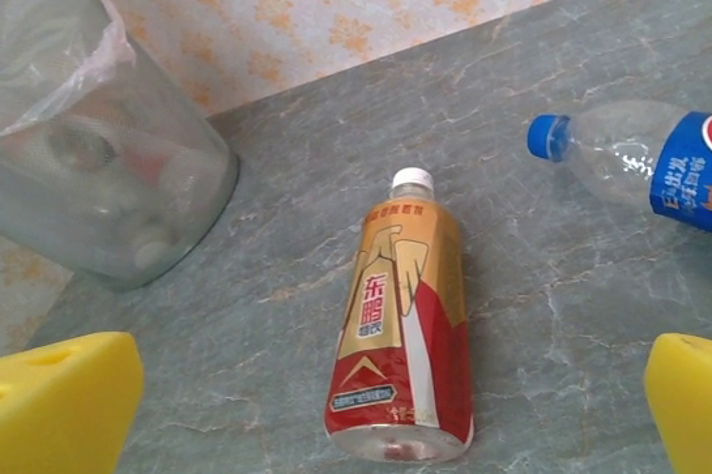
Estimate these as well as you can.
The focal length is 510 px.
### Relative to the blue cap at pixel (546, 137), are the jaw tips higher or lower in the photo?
Lower.

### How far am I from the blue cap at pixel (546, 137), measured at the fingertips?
26.0 centimeters.

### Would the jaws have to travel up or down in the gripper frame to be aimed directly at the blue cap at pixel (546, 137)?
Down.

